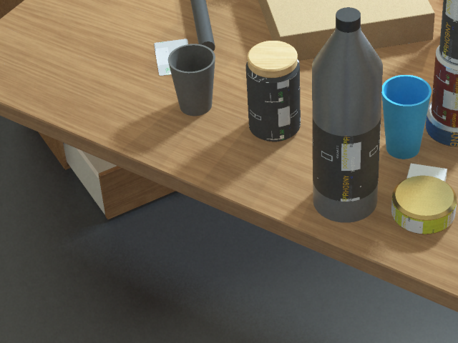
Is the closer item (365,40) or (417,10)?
(365,40)

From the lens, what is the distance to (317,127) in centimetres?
157.3

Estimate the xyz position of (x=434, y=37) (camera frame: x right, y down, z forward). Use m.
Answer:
(0.325, -0.212, 1.948)

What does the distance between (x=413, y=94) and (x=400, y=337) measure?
982 mm

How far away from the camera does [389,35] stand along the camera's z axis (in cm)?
192.1

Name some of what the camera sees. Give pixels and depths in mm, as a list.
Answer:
- bottle (346, 122): 1538 mm
- jar (273, 91): 1714 mm

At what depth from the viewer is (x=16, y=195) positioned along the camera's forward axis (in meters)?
2.970

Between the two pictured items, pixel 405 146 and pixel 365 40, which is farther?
pixel 405 146

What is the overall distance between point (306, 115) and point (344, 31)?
35.7cm

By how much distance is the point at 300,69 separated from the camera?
1906mm

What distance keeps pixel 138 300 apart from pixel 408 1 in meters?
1.061

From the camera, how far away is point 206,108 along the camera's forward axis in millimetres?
1834

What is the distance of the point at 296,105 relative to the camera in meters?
1.755

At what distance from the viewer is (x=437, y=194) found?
1.639 metres

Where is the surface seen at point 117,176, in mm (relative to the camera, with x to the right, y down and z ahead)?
(-255, 12, 2812)

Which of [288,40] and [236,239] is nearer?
[288,40]

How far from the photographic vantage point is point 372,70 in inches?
59.28

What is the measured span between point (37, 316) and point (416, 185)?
126.3 cm
